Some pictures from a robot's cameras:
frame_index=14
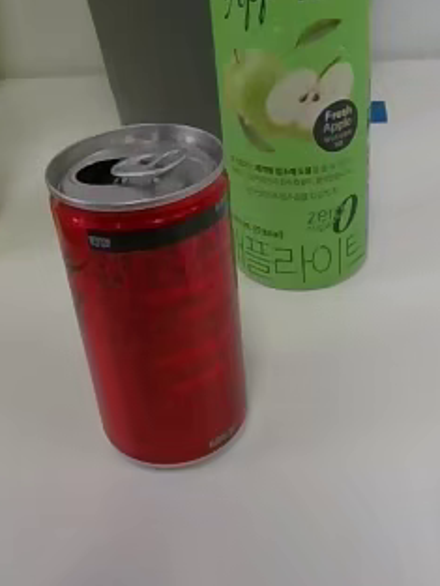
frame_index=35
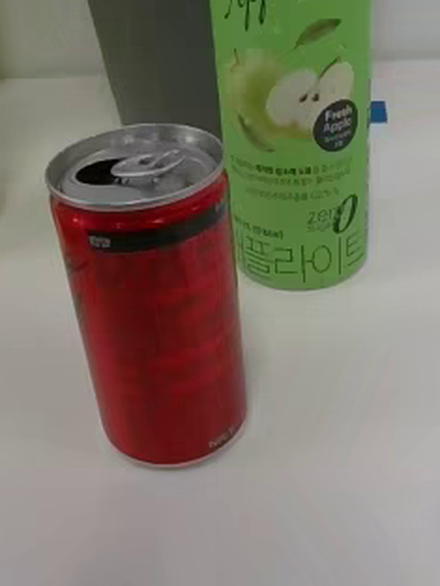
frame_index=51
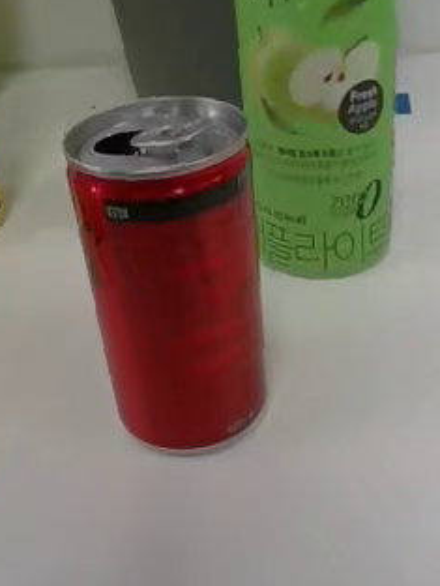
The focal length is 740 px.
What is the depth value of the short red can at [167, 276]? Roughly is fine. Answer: 20 cm
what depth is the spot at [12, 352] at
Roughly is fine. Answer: 30 cm
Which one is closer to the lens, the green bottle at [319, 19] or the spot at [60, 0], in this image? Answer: The green bottle at [319, 19]
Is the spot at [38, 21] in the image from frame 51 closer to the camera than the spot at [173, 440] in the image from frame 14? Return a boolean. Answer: False
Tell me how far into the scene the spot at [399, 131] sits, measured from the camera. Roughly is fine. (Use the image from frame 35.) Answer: 46 cm
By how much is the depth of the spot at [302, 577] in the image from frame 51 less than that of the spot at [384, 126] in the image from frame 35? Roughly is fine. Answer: 26 cm
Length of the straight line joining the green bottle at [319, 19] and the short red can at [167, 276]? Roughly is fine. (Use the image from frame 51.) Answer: 12 cm
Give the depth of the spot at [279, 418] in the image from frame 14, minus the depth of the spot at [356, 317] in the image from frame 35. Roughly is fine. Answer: -4 cm
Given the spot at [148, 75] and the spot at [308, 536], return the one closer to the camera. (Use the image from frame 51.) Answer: The spot at [308, 536]
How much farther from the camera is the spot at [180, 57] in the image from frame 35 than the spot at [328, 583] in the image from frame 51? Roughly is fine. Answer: 20 cm
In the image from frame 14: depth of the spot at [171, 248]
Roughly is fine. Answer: 20 cm
